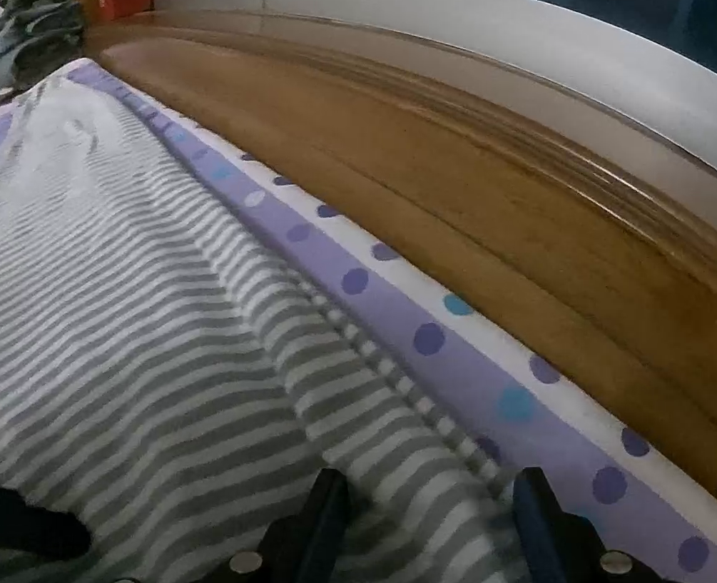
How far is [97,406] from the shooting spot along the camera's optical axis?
0.487 feet

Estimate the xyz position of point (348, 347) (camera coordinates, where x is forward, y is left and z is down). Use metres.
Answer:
(0.174, 0.004, 0.022)

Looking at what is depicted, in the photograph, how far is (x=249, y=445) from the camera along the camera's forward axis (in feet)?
0.461

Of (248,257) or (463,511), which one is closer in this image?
(463,511)

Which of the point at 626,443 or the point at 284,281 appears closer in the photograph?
the point at 626,443

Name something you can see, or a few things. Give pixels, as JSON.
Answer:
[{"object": "wooden ledge", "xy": [561, 230]}]

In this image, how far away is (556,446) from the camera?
0.141 meters

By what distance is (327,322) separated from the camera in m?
0.186

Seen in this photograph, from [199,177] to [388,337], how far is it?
0.583 ft

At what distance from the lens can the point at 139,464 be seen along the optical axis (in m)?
0.133

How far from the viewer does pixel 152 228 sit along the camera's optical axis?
0.227 m

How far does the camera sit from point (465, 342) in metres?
0.171

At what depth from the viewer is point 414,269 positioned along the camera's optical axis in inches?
7.91

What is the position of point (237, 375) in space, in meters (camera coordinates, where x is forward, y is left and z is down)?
(0.163, 0.047, 0.031)

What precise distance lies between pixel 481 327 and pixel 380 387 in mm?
50

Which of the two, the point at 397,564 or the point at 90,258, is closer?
the point at 397,564

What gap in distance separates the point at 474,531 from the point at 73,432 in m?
0.152

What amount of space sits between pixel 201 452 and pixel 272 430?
0.088 feet
